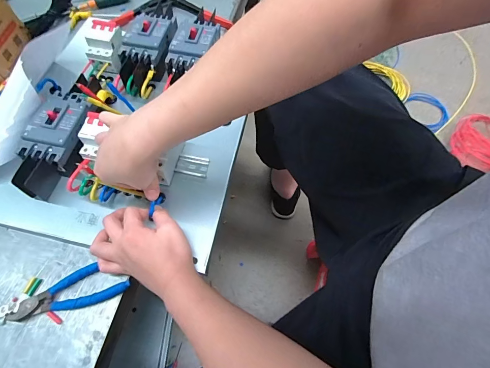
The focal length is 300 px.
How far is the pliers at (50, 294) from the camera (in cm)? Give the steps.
Edge pixels: (20, 321), (128, 278)
Actual span across the view: about 16.2 cm
Span in pixels = sqrt((128 - 20)^2 + (321 - 278)^2) = 116 px
Distance = focal length * actual span / span in pixels = 300 * 16.2 / 116 = 41.9 cm
